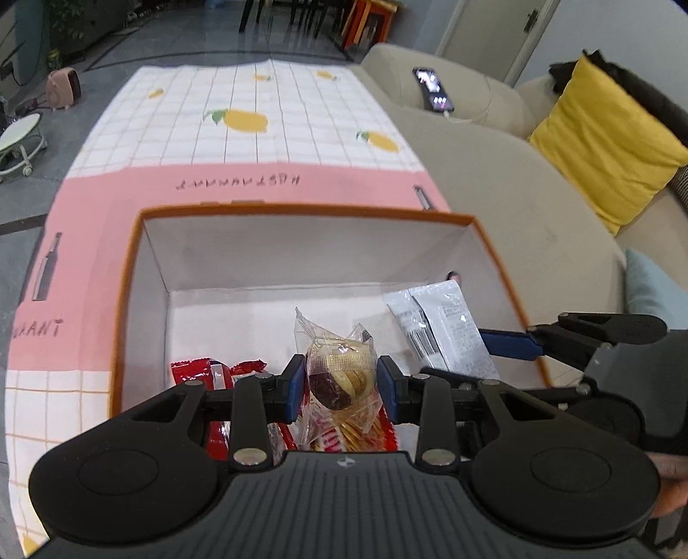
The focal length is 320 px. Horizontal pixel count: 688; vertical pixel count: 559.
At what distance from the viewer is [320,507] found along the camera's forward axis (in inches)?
1.84

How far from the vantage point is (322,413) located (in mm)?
139

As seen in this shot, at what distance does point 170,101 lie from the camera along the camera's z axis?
1.574 ft

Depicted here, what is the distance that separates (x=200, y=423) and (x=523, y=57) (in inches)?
119.52

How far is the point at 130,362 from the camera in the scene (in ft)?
0.539

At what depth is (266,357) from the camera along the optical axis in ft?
0.919

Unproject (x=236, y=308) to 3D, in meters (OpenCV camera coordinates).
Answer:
(-0.104, 0.020, 0.297)

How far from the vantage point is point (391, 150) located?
53.2cm

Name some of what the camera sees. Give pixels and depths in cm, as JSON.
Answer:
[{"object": "yellow cushion", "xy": [601, 137], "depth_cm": 60.3}, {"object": "beige sofa", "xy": [508, 172], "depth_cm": 62.7}, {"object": "phone", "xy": [433, 90], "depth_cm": 72.2}, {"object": "orange box", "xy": [301, 212], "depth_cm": 23.9}]

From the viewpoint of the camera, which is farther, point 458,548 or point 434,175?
point 434,175

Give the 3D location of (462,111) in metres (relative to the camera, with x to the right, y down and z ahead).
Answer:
(0.329, -0.497, 0.761)

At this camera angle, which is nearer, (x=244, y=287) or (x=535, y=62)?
(x=244, y=287)

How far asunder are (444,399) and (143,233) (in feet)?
0.739

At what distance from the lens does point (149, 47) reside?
163.6 cm

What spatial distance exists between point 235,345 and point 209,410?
200 mm

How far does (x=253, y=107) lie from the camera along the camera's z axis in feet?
1.689

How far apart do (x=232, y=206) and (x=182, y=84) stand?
1.853 feet

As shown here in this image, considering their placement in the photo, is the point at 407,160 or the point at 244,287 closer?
the point at 244,287
